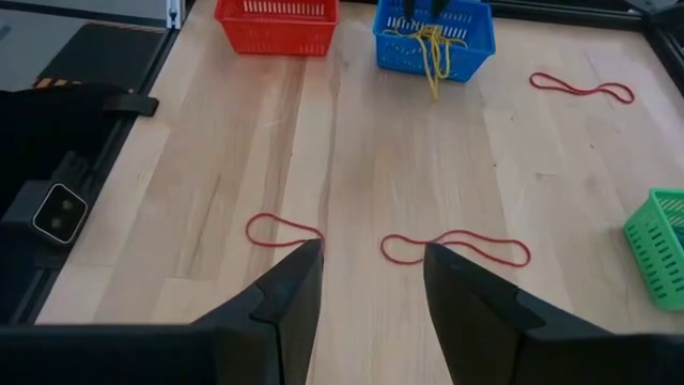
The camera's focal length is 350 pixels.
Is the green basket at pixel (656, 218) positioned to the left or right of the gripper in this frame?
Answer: right
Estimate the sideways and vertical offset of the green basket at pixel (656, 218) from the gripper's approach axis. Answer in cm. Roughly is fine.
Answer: 28 cm right and 8 cm down
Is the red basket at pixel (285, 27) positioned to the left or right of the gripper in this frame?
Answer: left
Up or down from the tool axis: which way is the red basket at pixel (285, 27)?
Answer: up
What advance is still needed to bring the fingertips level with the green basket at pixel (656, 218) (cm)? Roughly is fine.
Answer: 20 cm
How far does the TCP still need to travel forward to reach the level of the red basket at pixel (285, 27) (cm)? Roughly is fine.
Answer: 38 cm
